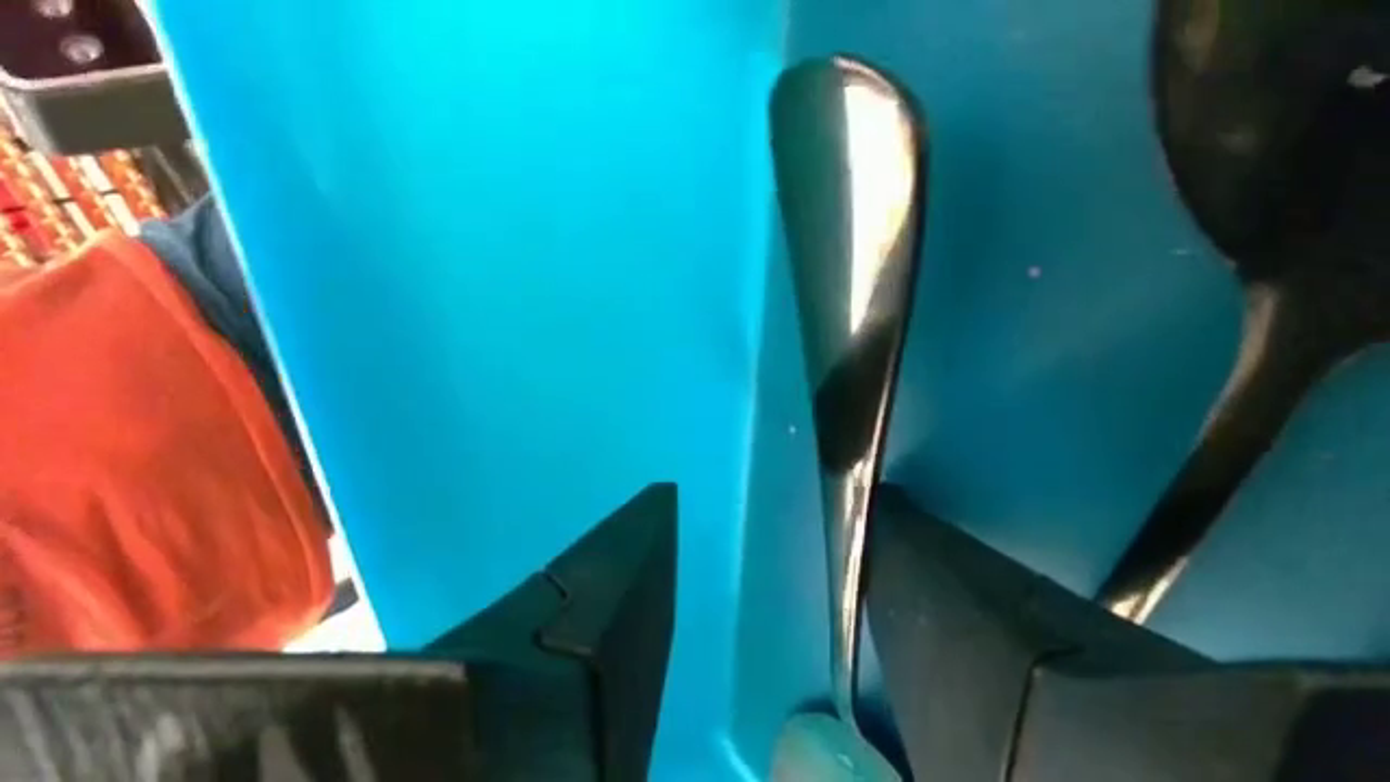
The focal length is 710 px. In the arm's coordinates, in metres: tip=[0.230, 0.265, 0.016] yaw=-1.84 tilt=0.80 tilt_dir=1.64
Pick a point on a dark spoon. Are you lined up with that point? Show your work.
Dark spoon: at (1271, 85)
Going straight down, the gripper lands at: (824, 474)
Gap right in the picture ≈ 0.037 m
Gap up in the picture ≈ 0.065 m
Picture right, in the arm's axes = (cos(yaw), sin(yaw)) = (cos(-1.84), sin(-1.84)) = (-0.266, -0.964)
Picture up, in the arm's axes = (-sin(yaw), cos(yaw)) = (0.964, -0.266)
Move = gap right × picture right + gap up × picture up = 0.037 × (-0.266, -0.964) + 0.065 × (0.964, -0.266) = (0.053, -0.053) m
New position = tip + move = (0.230, 0.265) + (0.053, -0.053) = (0.283, 0.212) m
Length of the move = √(0.053² + (-0.053)²) = 0.075 m
Lined up (within 0.02 m)? 0.075 ≥ 0.02, so no
